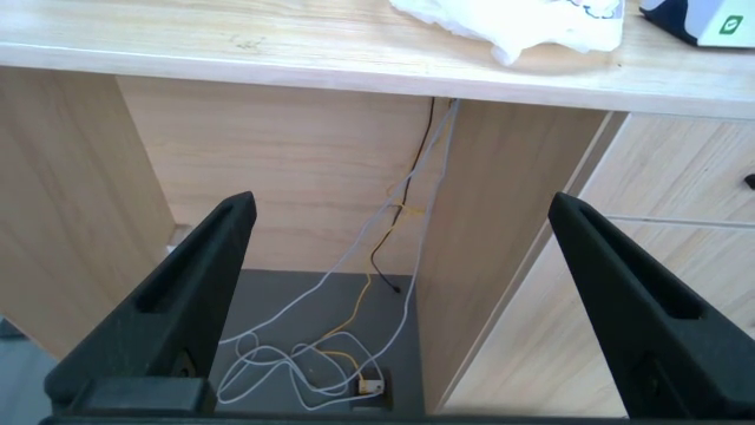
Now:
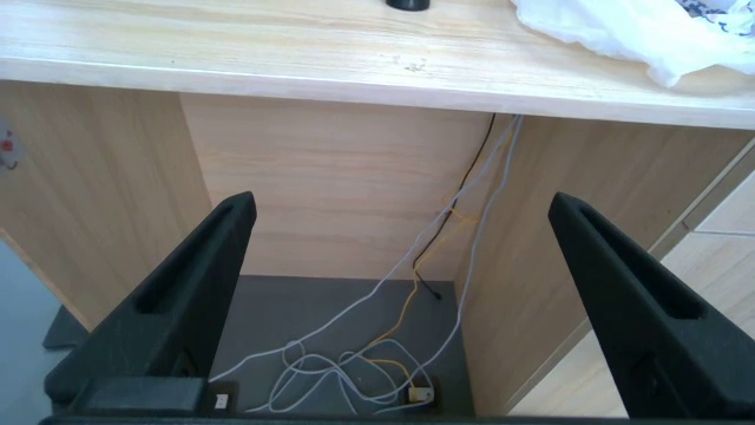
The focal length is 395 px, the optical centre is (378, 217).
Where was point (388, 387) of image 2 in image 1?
[338, 379]
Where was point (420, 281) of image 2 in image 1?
[378, 275]
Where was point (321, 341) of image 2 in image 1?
[273, 332]
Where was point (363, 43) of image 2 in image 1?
[210, 21]
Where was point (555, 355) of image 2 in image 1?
[477, 344]
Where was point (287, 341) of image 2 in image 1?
[241, 332]
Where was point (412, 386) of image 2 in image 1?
[361, 378]
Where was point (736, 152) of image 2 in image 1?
[594, 132]
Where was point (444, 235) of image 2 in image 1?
[398, 228]
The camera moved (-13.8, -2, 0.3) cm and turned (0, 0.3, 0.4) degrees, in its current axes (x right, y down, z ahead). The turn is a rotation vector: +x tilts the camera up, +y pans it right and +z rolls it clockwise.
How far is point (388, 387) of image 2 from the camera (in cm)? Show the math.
Same point in image 1: (338, 379)
Lens distortion: small
Without the rotation = (338, 379) rotated by (0, -0.3, -0.4) degrees = (337, 379)
Parallax in x = 337 - 388 = -51 px
Pixels from centre = 337 - 378 = -41 px
Depth = (focal length · move right - pixels from centre · move ahead) / parallax = (395 · (-13.8) - (-41) · 0.3) / (-51) = (-5451 - (-12.3)) / (-51) = -5438.7 / (-51) = 106.6 cm
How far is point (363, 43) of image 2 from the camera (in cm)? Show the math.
Same point in image 1: (210, 21)
Lens distortion: small
Without the rotation = (210, 21) rotated by (0, -0.3, -0.4) degrees = (206, 22)
Parallax in x = 206 - 363 = -157 px
Pixels from centre = 206 - 378 = -172 px
Depth = (focal length · move right - pixels from centre · move ahead) / parallax = (395 · (-13.8) - (-172) · 0.3) / (-157) = (-5451 - (-51.6)) / (-157) = -5399.4 / (-157) = 34.4 cm
